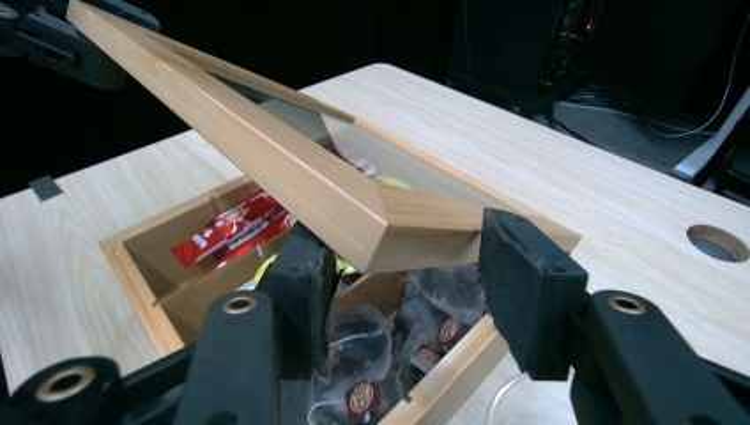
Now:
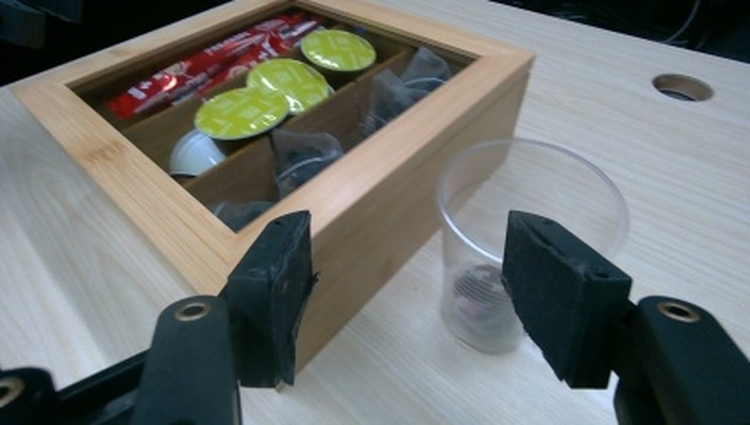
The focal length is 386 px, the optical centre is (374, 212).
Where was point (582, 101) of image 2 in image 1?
[616, 250]
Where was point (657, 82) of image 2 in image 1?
[690, 231]
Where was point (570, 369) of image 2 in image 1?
on the gripper
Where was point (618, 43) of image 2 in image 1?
[651, 181]
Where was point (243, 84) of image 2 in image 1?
hidden
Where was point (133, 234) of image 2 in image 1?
hidden
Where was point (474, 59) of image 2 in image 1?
hidden
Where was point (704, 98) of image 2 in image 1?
[740, 257]
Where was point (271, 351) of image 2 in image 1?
on the gripper
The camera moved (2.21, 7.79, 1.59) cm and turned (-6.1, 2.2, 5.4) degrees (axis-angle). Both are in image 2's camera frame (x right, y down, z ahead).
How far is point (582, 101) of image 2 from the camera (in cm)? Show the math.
Match in image 1: (616, 250)
Lens distortion: small
Corrected for the turn = (616, 250) rotated by (6.1, -2.2, -5.4) degrees = (596, 187)
Shift in y = 187 - 101 = 86 px
Pixels from centre = 187 - 212 = -25 px
Depth = (focal length · move down - pixels from centre · move ahead) / shift = (386 · 7.79 - (-25) · 1.59) / 86 = (3006.94 - (-39.75)) / 86 = 3046.69 / 86 = 35.4 cm
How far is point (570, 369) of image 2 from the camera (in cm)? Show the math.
Match in image 1: it moves with the camera, so can't triangulate
Depth ≈ 7.4 cm
